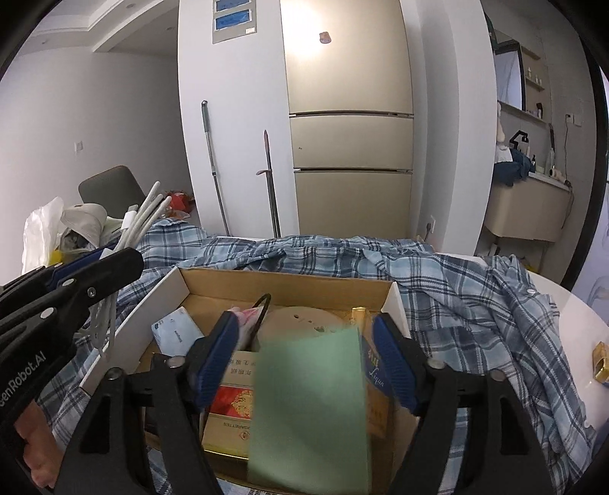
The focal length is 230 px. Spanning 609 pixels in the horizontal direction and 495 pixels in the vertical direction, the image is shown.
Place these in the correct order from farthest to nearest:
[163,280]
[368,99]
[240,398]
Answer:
[368,99] → [163,280] → [240,398]

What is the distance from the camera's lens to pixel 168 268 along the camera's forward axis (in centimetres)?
30.7

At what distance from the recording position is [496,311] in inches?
6.87

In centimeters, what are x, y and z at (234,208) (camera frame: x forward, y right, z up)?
(167.8, -51.6, 34.7)

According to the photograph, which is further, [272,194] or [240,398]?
[272,194]

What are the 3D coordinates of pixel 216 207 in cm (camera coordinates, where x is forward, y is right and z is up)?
(169.8, -67.0, 36.1)

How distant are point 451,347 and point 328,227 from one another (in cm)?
94.8

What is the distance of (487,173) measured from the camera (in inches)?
33.61

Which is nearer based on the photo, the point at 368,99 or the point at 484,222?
the point at 368,99

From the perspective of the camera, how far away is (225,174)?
1.551 meters

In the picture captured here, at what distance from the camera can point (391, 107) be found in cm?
76.1

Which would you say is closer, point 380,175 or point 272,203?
point 380,175

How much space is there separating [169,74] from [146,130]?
3.247 feet

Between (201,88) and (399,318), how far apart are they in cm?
179.2

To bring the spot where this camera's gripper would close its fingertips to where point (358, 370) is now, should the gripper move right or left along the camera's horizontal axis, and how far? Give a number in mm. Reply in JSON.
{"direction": "right", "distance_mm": 27}

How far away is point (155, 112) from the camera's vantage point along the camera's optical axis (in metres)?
2.193

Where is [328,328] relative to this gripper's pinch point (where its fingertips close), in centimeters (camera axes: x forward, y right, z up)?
(5.6, 1.9, -2.4)

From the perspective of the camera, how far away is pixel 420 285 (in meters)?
0.239

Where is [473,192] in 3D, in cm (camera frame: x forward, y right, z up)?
(92.8, 86.3, 31.4)

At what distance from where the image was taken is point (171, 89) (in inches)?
90.90

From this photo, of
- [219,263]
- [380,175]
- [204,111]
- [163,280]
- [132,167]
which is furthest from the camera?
[132,167]

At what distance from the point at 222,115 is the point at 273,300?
155.5 cm

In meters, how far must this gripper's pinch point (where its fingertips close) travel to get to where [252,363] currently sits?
0.067

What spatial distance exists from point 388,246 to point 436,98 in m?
1.254

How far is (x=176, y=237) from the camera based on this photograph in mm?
371

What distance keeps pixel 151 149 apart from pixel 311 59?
2615 mm

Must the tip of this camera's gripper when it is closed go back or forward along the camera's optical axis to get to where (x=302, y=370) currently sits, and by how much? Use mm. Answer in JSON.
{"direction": "back", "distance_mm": 18}
